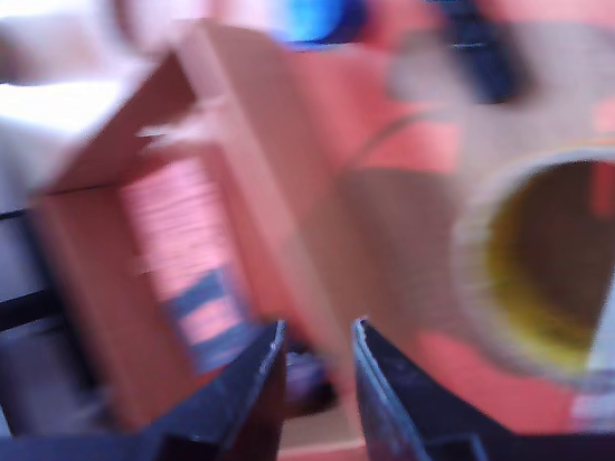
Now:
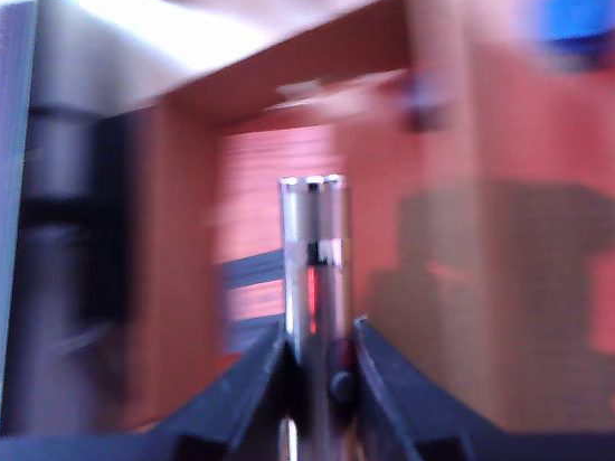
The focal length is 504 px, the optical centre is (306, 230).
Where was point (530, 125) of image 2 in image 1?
[333, 103]
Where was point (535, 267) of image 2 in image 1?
[382, 220]
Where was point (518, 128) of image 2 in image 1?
[325, 108]
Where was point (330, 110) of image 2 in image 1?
[186, 140]
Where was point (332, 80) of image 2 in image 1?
[172, 117]
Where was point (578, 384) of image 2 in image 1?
[445, 301]
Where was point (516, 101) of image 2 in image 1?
[315, 85]
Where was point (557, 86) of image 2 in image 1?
[339, 62]
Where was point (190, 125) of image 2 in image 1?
[79, 200]
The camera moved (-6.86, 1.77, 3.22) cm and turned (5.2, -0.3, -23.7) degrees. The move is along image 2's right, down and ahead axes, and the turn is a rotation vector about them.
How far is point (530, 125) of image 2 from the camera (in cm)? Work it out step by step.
Same point in image 1: (333, 103)
Lens distortion: small
With the camera's turn undone = (333, 103) rotated by (-5.2, 0.3, 23.7) degrees = (374, 171)
Shift in x = 374 - 530 = -156 px
Pixels from centre = 374 - 306 = 68 px
Depth = (focal length × move right - pixels from centre × move ahead) / shift = (504 × (-6.86) - 68 × 3.22) / (-156) = (-3457.44 - 218.96) / (-156) = -3676.4 / (-156) = 23.6 cm
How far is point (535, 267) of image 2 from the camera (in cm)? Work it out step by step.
Same point in image 1: (382, 220)
Lens distortion: small
With the camera's turn undone = (382, 220) rotated by (-5.2, 0.3, 23.7) degrees = (373, 297)
Shift in x = 373 - 535 = -162 px
Pixels from centre = 373 - 306 = 67 px
Depth = (focal length × move right - pixels from centre × move ahead) / shift = (504 × (-6.86) - 67 × 3.22) / (-162) = (-3457.44 - 215.74) / (-162) = -3673.18 / (-162) = 22.7 cm
